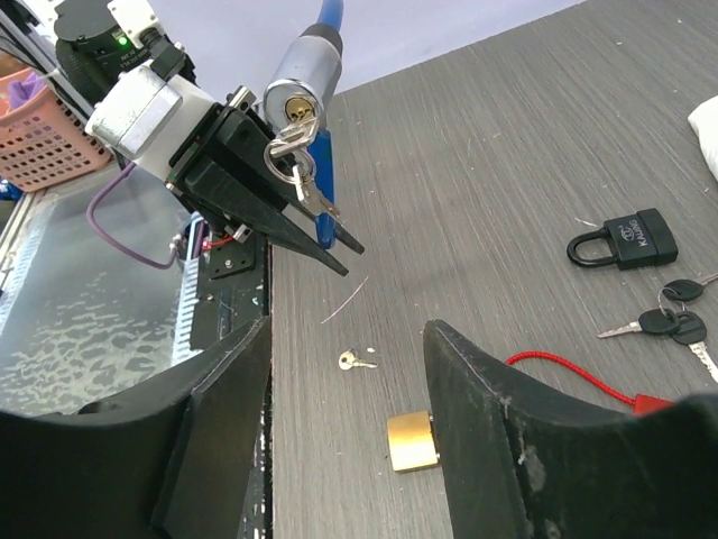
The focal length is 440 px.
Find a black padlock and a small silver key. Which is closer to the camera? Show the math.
Black padlock: at (640, 238), depth ≈ 41.5 cm
Small silver key: at (350, 359), depth ≈ 47.1 cm
Compare the depths: 41.5 < 47.1
Answer: black padlock
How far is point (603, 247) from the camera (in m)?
0.450
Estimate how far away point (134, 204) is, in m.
0.787
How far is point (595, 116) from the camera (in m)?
0.556
